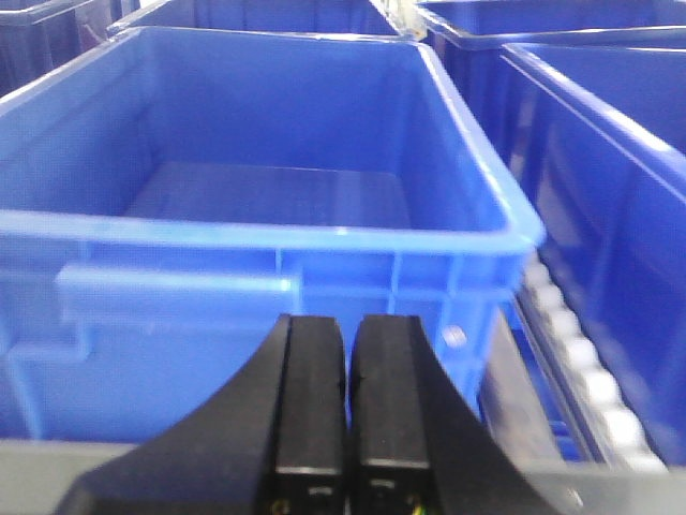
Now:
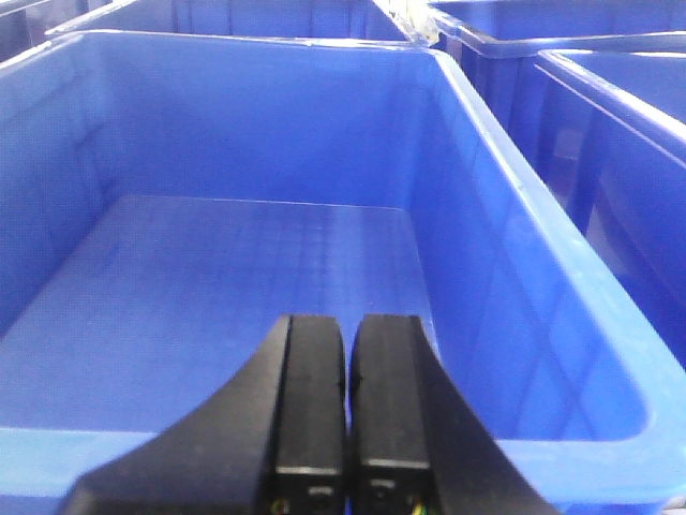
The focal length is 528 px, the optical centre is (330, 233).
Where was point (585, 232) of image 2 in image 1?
[535, 187]
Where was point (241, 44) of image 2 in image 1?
[264, 38]
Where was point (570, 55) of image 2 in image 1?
[529, 47]
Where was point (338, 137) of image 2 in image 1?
[341, 114]
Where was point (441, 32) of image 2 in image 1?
[428, 29]
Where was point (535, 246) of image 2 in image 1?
[471, 168]
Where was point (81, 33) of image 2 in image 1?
[139, 29]
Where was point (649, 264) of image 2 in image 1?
[573, 203]
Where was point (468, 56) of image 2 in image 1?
[450, 49]
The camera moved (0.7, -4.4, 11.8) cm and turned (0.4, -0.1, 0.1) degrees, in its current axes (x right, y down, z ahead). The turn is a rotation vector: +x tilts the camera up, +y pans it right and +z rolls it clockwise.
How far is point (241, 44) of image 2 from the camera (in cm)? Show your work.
Match in image 1: (264, 38)
Lens distortion: small
Without the rotation = (264, 38) rotated by (-0.4, 0.1, -0.1) degrees = (265, 42)
Parallax in x = 265 − 241 = 24 px
Pixels from centre = 265 − 330 = -65 px
Depth = (focal length × move right − pixels from centre × move ahead) ÷ parallax = (528 × 0.7 − (-65) × 11.8) ÷ 24 = (369.6 − (-767)) ÷ 24 = 1136.6 ÷ 24 = 47.4 cm
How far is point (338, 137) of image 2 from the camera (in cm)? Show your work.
Match in image 1: (341, 114)
Lens distortion: small
Without the rotation = (341, 114) rotated by (-0.4, 0.1, -0.1) degrees = (342, 118)
Parallax in y = 118 − 137 = -19 px
Pixels from centre = 118 − 233 = -115 px
Depth = (focal length × move down − pixels from centre × move ahead) ÷ parallax = (528 × (-4.4) − (-115) × 11.8) ÷ (-19) = (-2323.2 − (-1357)) ÷ (-19) = -966.2 ÷ (-19) = 50.9 cm
